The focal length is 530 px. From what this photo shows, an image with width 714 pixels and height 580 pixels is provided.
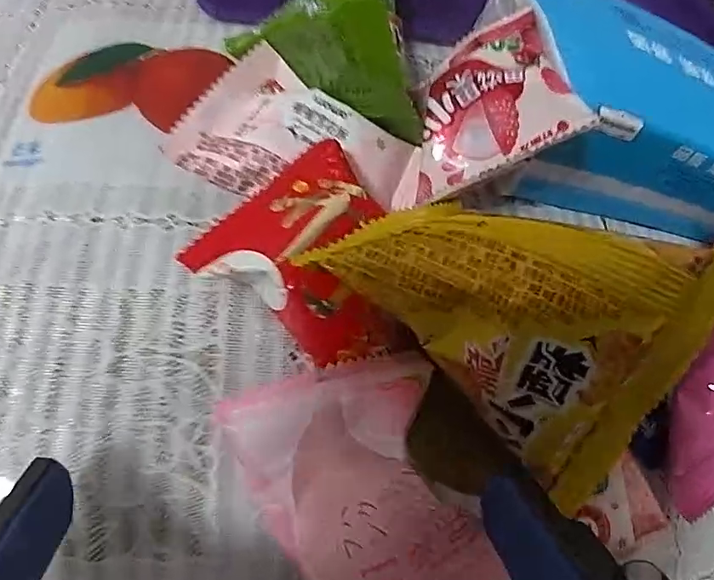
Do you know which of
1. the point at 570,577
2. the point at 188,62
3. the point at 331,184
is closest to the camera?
the point at 570,577

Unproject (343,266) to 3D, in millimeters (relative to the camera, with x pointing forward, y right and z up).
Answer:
(109, -3, 5)

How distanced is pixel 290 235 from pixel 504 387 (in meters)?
0.062

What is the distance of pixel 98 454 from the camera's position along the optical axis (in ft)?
0.380

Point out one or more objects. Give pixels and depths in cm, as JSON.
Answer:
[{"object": "pale pink packet", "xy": [362, 520], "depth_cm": 11.5}, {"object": "red packet", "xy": [294, 231], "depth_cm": 12.8}, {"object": "green packet", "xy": [345, 52], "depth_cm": 14.3}, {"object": "yellow bag", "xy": [533, 316], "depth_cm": 9.5}, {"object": "blue tissue pack", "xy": [660, 111], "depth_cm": 14.7}, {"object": "pink-and-white strawberry packet", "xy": [499, 111], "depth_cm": 14.6}]

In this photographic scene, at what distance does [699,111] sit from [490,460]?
14.8cm

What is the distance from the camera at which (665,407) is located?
138mm

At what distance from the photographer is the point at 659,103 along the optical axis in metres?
0.148

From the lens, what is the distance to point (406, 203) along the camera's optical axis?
161mm

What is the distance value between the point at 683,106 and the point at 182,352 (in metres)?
0.186

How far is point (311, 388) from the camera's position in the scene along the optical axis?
0.422ft

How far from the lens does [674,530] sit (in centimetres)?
14.1

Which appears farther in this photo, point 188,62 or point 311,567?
point 188,62

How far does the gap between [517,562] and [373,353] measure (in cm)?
6.2

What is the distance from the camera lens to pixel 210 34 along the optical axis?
0.195m

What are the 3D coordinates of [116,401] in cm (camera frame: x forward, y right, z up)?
(12.4, -6.2, -2.9)

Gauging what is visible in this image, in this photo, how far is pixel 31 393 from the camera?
0.119m

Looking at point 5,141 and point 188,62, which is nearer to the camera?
point 5,141
